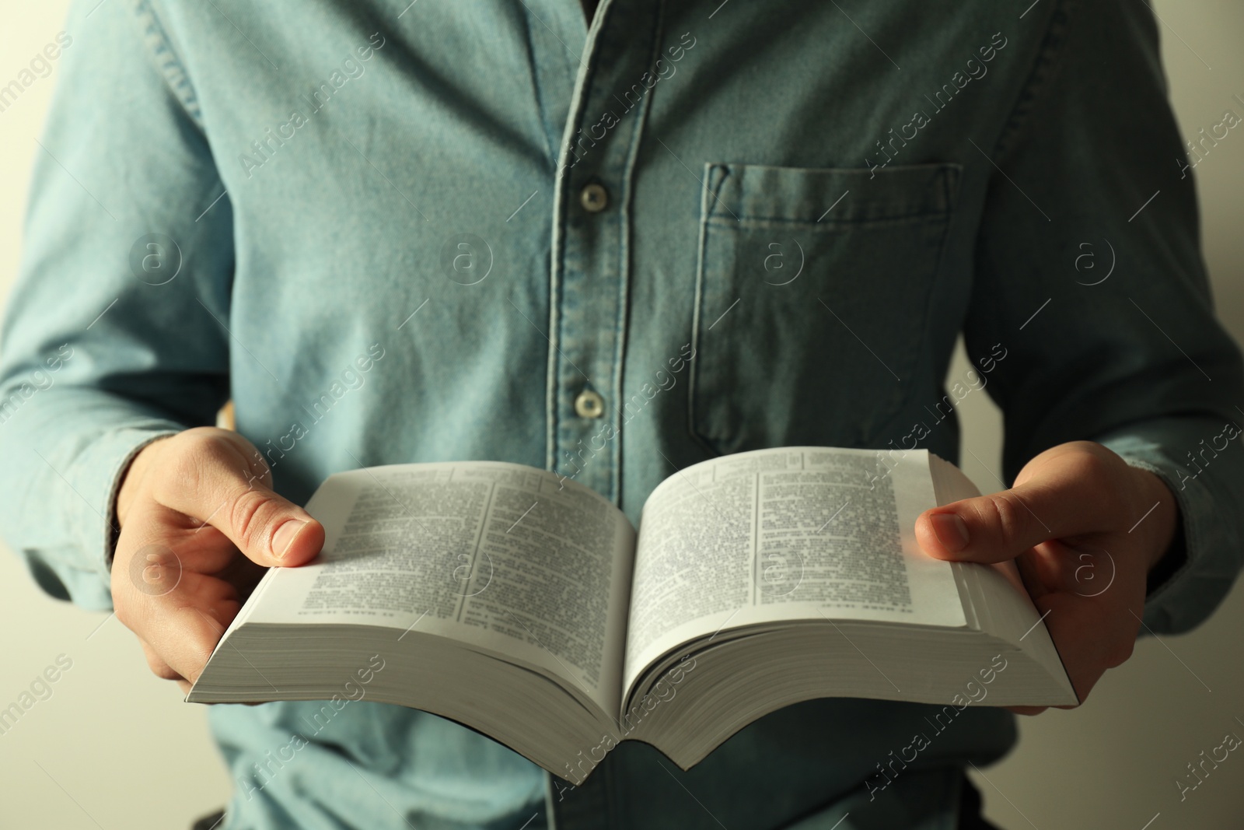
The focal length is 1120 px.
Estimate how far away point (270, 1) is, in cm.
46.7
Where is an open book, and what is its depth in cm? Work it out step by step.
Position in the image: (634, 603)
Endpoints: (242, 609), (1026, 597)
Span in the image = sqrt((1026 - 242)**2 + (609 - 597)**2) = 784 px
True span ~ 25.6 cm
Distance from the camera = focal length * true span / span in the image = 1120 * 25.6 / 784 = 36.6 cm
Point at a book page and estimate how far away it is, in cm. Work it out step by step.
Position in the image: (470, 566)
Endpoints: (277, 570), (627, 589)
Span in the image = sqrt((627 - 277)**2 + (589 - 570)**2) = 351 px
True span ~ 11.9 cm
Distance from the camera = focal length * true span / span in the image = 1120 * 11.9 / 351 = 38.0 cm
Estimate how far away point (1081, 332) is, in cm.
52.5
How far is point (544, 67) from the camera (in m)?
0.465
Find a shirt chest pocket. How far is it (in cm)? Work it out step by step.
Position in the image: (812, 299)
Endpoints: (738, 450), (877, 169)
Span in the image = sqrt((877 - 738)**2 + (450 - 169)**2) = 313 px
True span ~ 13.5 cm
Distance from the camera = focal length * true span / span in the image = 1120 * 13.5 / 313 = 48.3 cm
